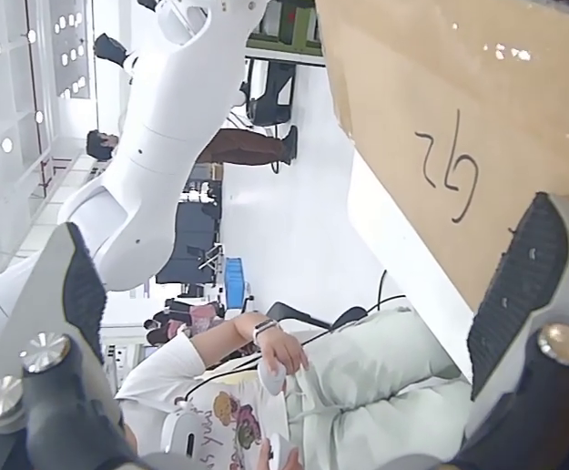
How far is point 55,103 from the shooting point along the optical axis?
6473mm

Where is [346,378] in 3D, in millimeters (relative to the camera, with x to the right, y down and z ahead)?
(122, 294, 907)

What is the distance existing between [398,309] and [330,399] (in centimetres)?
23.6

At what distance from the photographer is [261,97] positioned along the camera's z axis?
128.48 inches

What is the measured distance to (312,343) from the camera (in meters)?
1.01

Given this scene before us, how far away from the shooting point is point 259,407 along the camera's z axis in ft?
3.35

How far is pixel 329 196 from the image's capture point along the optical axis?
2.63 m

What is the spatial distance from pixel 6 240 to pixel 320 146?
17.411ft

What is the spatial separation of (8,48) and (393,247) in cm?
711.4

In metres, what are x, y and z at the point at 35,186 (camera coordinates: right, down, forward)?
(-3.742, -0.728, 6.542)

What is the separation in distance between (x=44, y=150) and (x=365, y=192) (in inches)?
283.92

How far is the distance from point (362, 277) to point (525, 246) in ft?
6.81

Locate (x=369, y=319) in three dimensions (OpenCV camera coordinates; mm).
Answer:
(177, 182, 945)

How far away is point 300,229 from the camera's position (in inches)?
123.75

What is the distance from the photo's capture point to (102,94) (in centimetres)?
641.4

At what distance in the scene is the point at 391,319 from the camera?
2.927 feet

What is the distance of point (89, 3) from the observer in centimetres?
598.7

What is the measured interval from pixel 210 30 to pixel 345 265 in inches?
81.81
